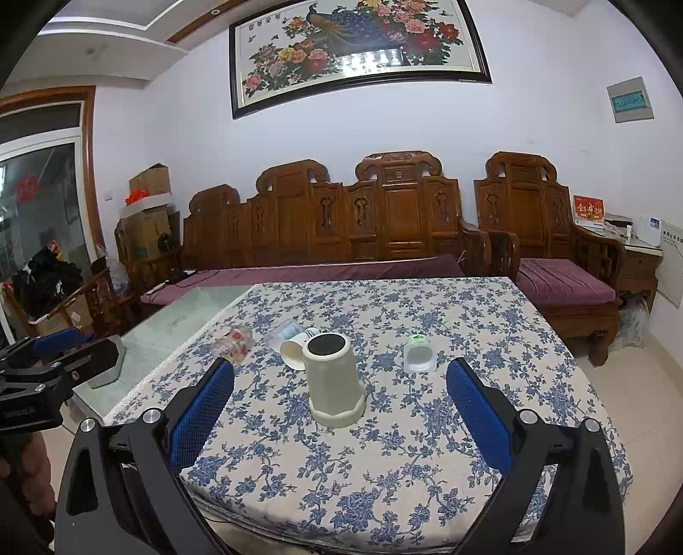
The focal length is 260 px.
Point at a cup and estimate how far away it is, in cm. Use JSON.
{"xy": [290, 347], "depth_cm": 51.8}
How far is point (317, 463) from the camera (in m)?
0.311
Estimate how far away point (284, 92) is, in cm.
142.2
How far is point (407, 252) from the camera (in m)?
1.511
